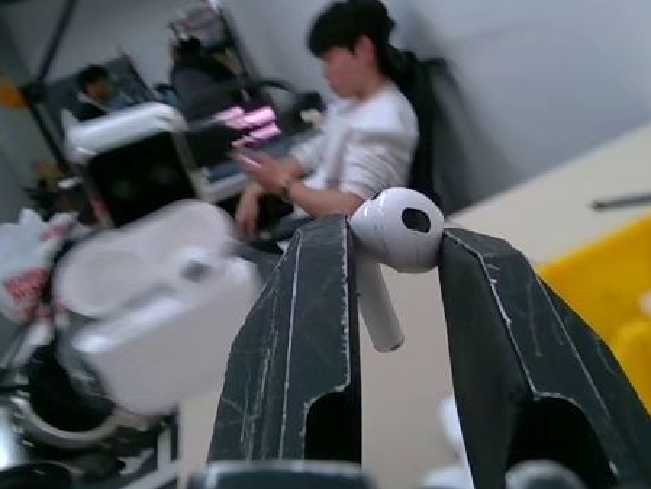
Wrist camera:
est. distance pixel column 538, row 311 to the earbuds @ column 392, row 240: 3.3 cm
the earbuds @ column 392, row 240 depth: 9.7 cm
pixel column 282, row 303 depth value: 7.0 cm
